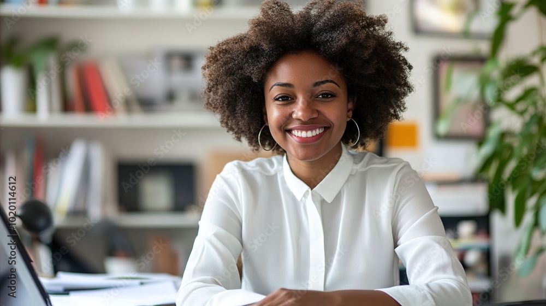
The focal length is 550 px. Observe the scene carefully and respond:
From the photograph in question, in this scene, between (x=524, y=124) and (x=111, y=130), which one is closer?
(x=524, y=124)

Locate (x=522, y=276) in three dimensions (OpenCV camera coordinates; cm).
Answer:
(94, 47, 210)

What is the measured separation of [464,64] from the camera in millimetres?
2859

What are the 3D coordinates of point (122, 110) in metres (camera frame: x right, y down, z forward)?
(-0.74, -0.21, 2.71)

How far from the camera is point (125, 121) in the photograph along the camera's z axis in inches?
106

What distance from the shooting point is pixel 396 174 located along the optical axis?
4.04 ft

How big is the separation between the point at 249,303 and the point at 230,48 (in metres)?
0.59

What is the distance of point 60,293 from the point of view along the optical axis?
126cm

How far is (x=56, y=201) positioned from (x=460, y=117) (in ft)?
6.72

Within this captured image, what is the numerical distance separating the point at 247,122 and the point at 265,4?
281 mm

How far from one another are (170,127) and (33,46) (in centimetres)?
76

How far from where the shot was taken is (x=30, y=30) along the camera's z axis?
9.23 ft

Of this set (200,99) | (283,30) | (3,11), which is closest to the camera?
(283,30)

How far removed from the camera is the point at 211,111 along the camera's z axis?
1.43m

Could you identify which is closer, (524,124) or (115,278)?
(115,278)

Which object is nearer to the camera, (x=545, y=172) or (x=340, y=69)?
(x=340, y=69)

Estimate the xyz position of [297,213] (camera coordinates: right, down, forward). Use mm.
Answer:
(55, 136, 1236)

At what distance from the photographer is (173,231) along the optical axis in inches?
115

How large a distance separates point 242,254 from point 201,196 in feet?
5.20

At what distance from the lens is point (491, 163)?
7.27 ft

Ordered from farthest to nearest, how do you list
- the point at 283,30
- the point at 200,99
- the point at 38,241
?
1. the point at 38,241
2. the point at 200,99
3. the point at 283,30

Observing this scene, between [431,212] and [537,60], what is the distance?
6.56 feet

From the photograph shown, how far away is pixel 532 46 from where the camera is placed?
9.23 feet
